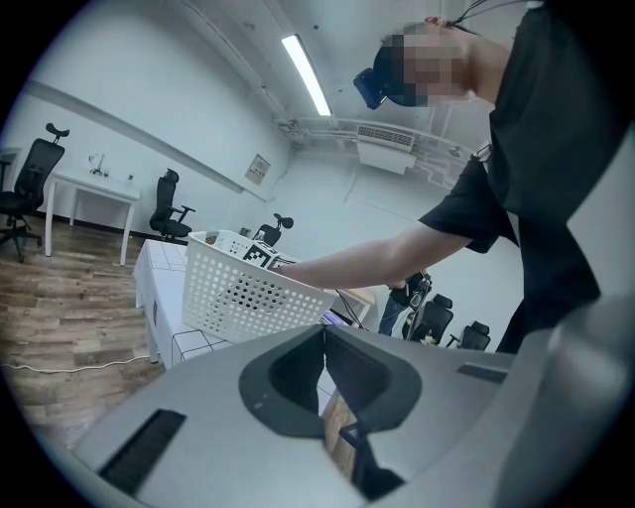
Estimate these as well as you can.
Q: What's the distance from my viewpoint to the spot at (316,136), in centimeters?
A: 269.8
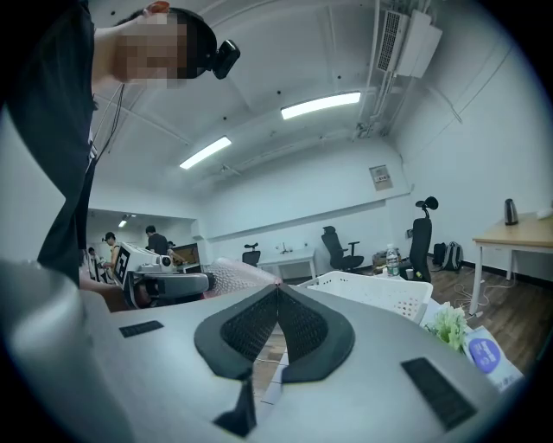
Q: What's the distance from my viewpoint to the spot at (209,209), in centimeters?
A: 368.0
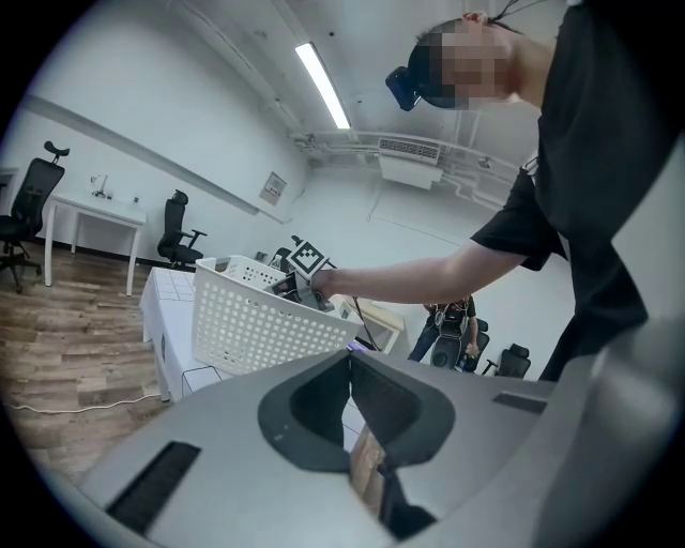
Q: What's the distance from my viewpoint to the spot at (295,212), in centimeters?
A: 338.1
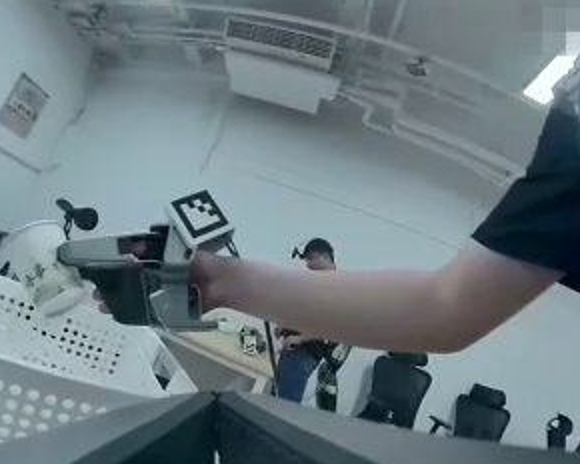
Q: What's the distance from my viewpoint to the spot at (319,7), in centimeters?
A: 230.1
